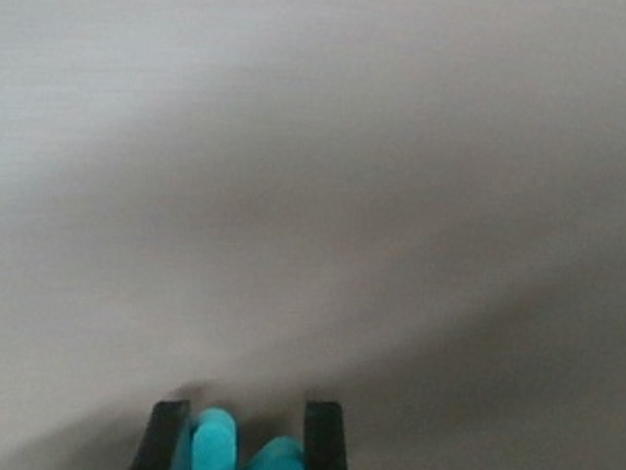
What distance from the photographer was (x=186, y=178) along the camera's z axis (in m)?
0.17

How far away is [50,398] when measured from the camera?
0.559 feet

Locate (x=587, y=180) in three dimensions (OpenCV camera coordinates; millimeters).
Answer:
(59, -12, 172)

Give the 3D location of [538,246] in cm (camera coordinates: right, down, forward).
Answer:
(4.8, 0.2, 17.4)

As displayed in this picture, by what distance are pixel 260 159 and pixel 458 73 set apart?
0.05 metres

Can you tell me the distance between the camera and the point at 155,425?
154 mm

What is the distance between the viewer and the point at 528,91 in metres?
0.17

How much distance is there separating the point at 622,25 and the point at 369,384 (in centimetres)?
9.4

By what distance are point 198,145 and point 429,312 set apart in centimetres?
6.0

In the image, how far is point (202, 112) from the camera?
0.539ft

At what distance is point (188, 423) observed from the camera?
0.16 meters

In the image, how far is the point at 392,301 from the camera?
17.3cm

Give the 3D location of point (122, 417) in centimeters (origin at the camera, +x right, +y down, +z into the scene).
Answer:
(-4.0, 3.8, 17.2)

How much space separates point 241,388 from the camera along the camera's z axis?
0.17 m

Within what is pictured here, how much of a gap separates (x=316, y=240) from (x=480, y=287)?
0.04 meters

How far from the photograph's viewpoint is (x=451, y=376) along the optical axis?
176 millimetres

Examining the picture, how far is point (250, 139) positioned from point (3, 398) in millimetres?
75

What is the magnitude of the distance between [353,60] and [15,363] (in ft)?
0.31
